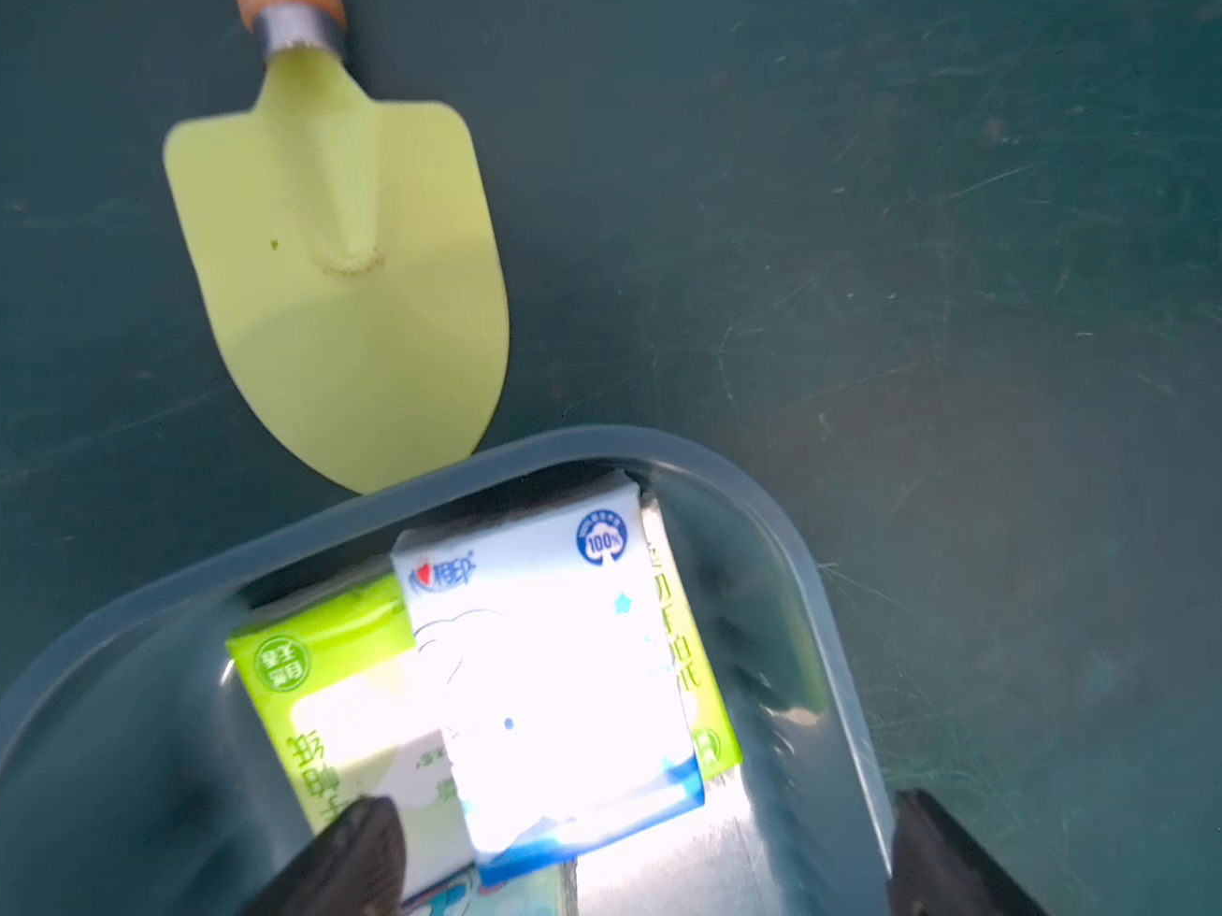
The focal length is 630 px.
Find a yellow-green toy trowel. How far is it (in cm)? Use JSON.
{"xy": [325, 187], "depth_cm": 15.1}
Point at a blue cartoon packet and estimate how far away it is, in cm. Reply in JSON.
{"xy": [543, 659], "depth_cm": 13.2}
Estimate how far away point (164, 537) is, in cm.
16.0
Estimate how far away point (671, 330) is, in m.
0.186
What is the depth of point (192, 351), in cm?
15.9
